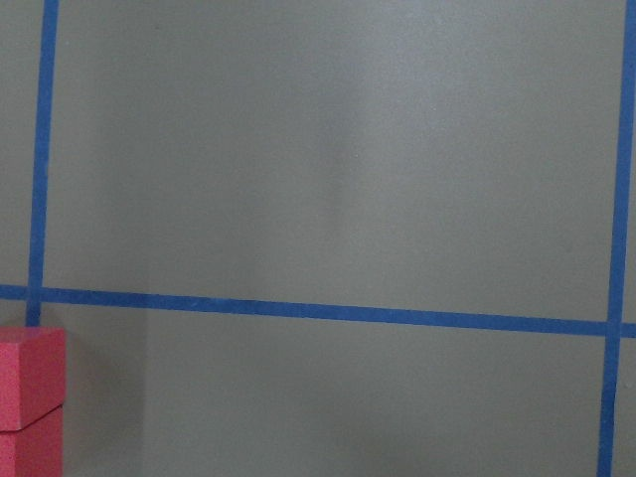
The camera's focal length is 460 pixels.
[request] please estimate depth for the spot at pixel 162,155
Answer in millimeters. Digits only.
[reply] 313
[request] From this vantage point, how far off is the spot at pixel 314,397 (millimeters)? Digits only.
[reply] 312
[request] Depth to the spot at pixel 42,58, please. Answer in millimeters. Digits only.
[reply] 313
